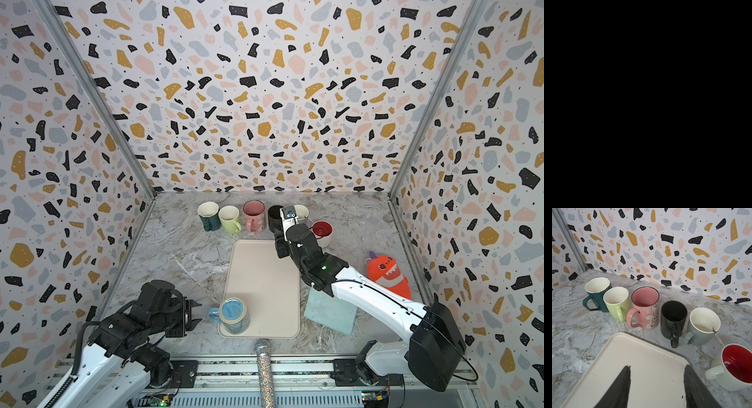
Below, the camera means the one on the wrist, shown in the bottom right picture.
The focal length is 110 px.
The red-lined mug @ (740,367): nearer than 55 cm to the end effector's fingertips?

Yes

